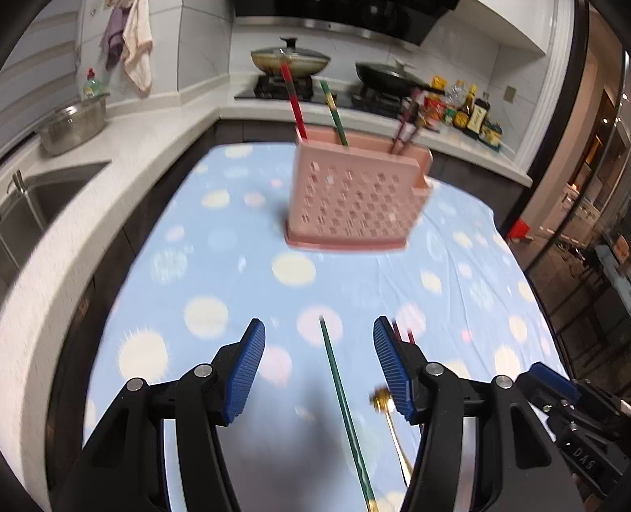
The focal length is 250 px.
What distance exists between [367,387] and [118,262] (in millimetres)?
371

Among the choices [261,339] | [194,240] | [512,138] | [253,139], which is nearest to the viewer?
[261,339]

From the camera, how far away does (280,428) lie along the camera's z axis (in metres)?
0.177

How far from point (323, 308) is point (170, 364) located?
6.90 inches

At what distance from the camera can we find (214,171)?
1.414 ft

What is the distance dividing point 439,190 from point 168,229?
1.849ft

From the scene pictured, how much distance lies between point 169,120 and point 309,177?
0.519 meters

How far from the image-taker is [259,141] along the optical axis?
71.7 centimetres

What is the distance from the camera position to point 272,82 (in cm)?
79.1

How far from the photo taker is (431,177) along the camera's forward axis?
2.699 feet

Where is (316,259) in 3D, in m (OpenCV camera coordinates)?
(0.002, 0.005, 0.320)

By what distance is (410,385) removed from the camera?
0.231 ft

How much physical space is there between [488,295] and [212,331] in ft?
1.301

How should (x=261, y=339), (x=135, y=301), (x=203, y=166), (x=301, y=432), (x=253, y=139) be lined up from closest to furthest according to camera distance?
(x=261, y=339), (x=301, y=432), (x=135, y=301), (x=203, y=166), (x=253, y=139)

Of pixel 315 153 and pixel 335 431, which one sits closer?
pixel 335 431

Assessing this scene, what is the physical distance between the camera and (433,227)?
42.2 cm

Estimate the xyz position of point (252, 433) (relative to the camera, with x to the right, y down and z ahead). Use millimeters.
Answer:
(-55, 153, 169)

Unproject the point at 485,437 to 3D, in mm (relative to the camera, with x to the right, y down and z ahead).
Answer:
(53, 57, 48)

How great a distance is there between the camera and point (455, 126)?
1.013m

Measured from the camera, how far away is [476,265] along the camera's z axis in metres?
0.371

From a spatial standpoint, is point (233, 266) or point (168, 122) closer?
point (233, 266)

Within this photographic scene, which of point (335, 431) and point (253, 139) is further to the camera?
point (253, 139)

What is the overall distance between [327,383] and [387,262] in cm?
18.9
